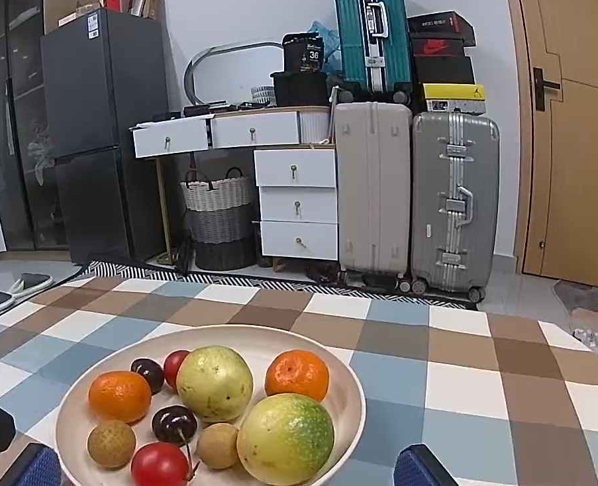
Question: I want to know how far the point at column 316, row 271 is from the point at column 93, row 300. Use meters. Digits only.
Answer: 1.57

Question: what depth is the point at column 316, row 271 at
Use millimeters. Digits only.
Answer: 2042

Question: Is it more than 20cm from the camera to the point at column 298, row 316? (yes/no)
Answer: yes

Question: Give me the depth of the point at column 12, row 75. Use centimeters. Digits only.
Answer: 229

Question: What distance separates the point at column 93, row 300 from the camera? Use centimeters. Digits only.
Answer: 51

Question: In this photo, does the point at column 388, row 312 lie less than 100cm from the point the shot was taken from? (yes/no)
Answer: yes

